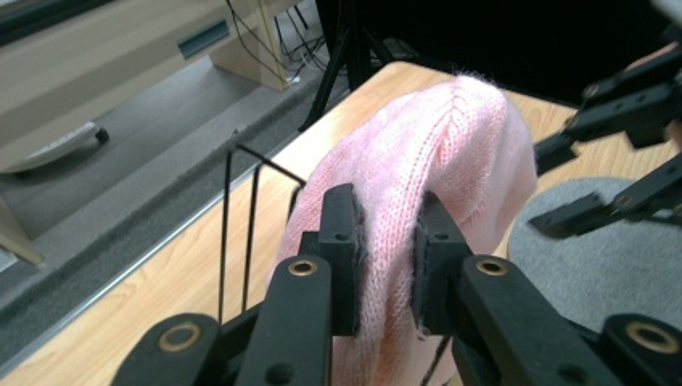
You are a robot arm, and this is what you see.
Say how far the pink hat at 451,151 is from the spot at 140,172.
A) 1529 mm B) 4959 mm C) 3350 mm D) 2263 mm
A) 1529 mm
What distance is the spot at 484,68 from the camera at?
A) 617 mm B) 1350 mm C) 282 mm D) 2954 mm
B) 1350 mm
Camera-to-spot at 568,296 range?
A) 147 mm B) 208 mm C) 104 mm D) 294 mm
D) 294 mm
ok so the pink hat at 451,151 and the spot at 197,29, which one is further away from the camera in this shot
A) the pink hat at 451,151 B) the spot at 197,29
B) the spot at 197,29
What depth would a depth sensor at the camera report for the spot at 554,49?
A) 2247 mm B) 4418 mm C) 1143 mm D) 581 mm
C) 1143 mm
